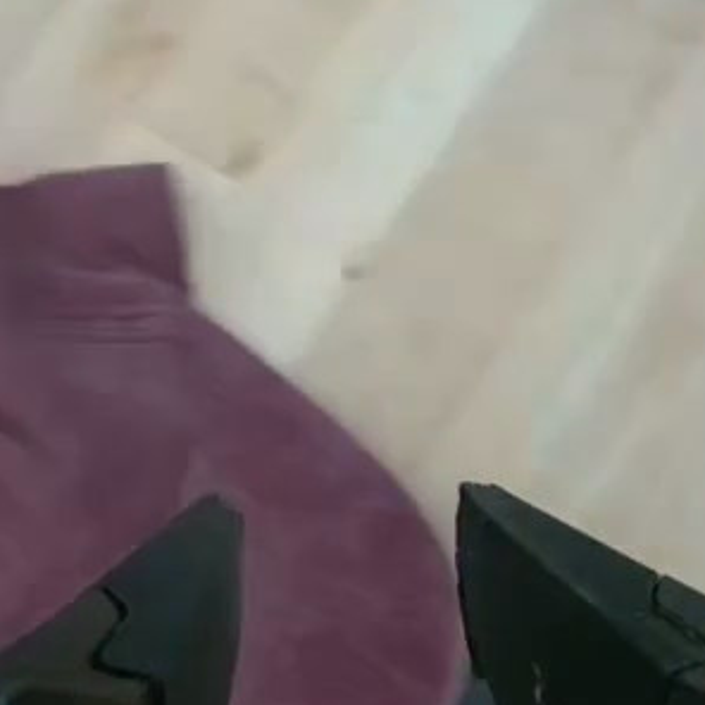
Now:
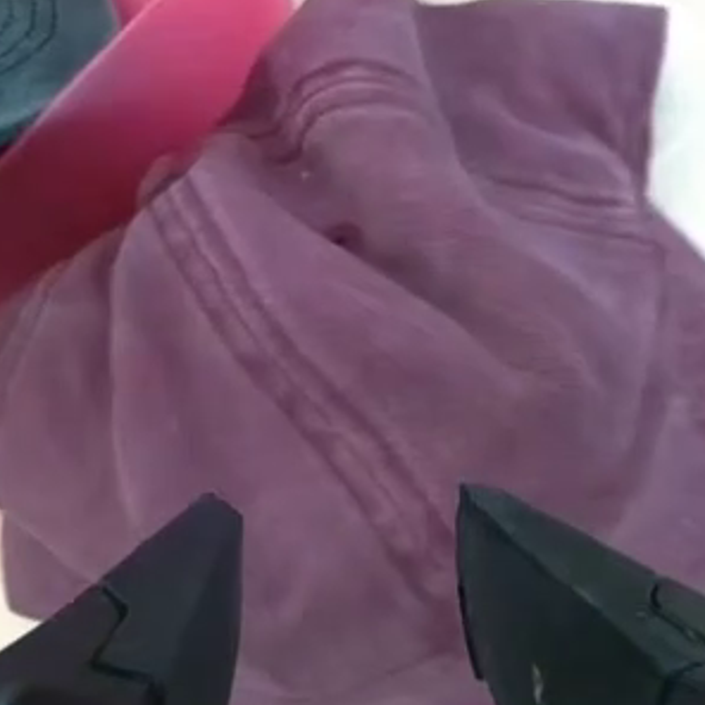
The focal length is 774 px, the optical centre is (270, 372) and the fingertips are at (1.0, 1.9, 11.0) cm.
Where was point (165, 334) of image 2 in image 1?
out of view
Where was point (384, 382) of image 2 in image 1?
out of view
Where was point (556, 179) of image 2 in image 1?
[106, 306]
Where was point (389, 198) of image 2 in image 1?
out of view
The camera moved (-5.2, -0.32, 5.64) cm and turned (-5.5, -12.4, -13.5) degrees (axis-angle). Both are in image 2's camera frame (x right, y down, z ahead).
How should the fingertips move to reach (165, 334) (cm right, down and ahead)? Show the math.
Same point in image 1: out of view, so can't triangulate
Depth by eye ≈ 14.6 cm
Right of the camera = (x - centre x) * depth / focal length = (165 - 270) * 14.6 / 774 = -2.0 cm
Down from the camera = (y - centre y) * depth / focal length = (334 - 372) * 14.6 / 774 = -0.7 cm
Offset = (right, down, depth) - fingertips = (-2.0, -0.7, 14.6) - (1.0, 1.9, 11.0) = (-3.0, -2.6, 3.6) cm
Would the fingertips close on that exact spot? no
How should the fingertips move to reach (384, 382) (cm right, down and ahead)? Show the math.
Same point in image 1: out of view, so can't triangulate
Depth by eye ≈ 13.0 cm
Right of the camera = (x - centre x) * depth / focal length = (384 - 270) * 13.0 / 774 = 1.9 cm
Down from the camera = (y - centre y) * depth / focal length = (382 - 372) * 13.0 / 774 = 0.2 cm
Offset = (right, down, depth) - fingertips = (1.9, 0.2, 13.0) - (1.0, 1.9, 11.0) = (0.9, -1.7, 2.0) cm
Would the fingertips close on that exact spot? no
